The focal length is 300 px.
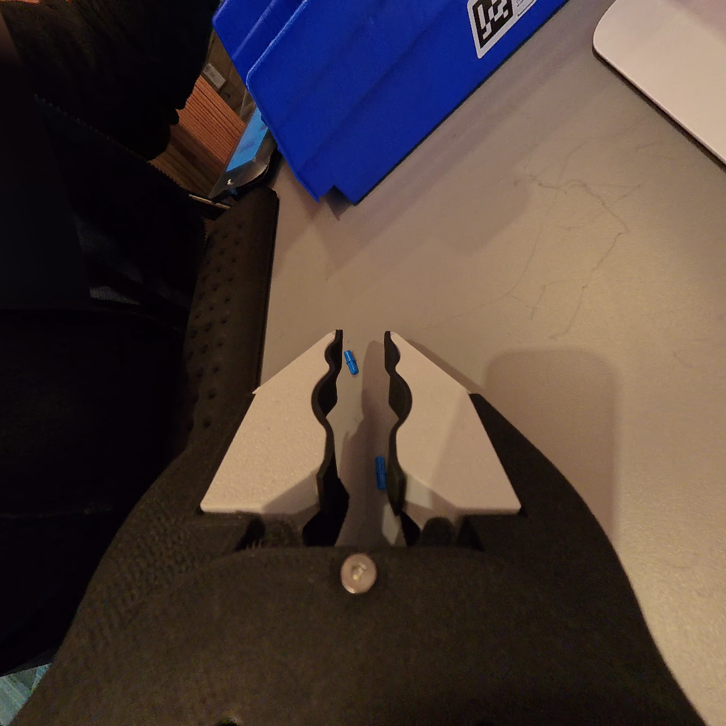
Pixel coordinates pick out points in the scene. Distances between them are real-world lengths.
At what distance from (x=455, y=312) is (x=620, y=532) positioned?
4.41 inches

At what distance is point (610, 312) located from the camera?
12.7cm

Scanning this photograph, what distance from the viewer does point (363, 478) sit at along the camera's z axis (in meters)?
0.165

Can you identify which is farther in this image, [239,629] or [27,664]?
[27,664]

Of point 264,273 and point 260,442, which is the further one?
point 264,273

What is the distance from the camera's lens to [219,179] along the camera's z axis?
36.7 centimetres

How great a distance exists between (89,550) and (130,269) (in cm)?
22.1

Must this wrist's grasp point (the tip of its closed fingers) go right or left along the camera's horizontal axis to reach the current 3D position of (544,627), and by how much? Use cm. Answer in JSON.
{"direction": "right", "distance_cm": 2.6}

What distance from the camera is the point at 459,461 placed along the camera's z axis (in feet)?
0.240

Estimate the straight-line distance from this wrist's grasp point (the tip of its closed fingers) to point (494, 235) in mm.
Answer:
92

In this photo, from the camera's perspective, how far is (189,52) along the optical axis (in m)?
0.338

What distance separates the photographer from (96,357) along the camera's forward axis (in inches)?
8.65

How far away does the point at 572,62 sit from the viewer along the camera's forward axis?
175mm

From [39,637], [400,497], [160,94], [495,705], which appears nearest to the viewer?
[495,705]

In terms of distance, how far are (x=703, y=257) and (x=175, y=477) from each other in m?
0.190

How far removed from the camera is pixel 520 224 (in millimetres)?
162

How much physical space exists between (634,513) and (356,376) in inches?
5.35

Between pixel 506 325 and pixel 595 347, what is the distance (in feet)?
0.121

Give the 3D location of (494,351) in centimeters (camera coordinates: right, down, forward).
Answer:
(6.4, -0.5, 14.8)

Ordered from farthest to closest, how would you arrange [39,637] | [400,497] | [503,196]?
[39,637] → [503,196] → [400,497]

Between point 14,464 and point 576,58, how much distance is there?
0.396m

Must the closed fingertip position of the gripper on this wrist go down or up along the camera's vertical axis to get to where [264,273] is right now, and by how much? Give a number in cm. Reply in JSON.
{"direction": "up", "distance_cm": 6.6}

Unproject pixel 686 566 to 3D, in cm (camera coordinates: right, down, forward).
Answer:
(10.1, 6.3, 9.5)

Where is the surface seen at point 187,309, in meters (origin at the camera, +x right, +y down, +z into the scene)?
(-0.180, -0.054, 0.312)

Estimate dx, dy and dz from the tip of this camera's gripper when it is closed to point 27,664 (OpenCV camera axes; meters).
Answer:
(-0.229, 0.220, 0.055)

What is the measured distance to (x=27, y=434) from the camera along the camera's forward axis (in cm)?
18.0

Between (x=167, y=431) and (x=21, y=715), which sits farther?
(x=167, y=431)
